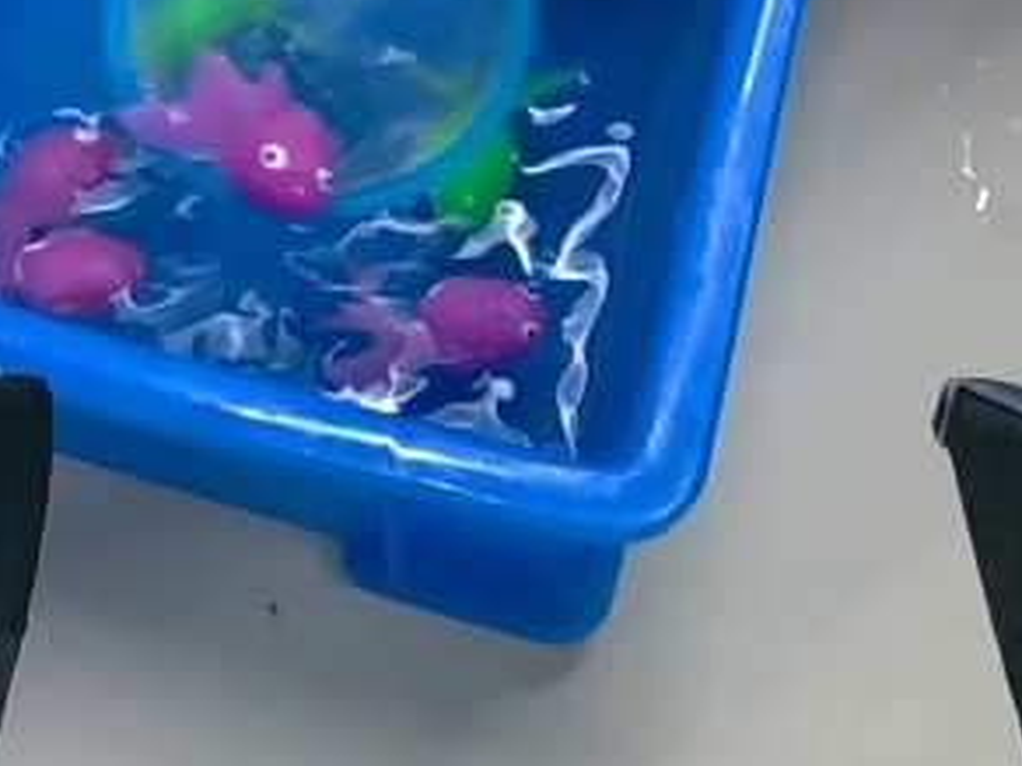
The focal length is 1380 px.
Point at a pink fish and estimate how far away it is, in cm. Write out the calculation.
Pixel: (477, 320)
Edge pixels: (363, 338), (543, 312)
Span in pixels = sqrt((543 - 363)^2 + (338 - 312)^2) = 182 px
True span ≈ 2.9 cm
Distance = focal length * true span / span in pixels = 1380 * 2.9 / 182 = 22.0 cm
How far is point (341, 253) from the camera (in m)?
0.227
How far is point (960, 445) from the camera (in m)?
0.097
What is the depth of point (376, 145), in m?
0.228
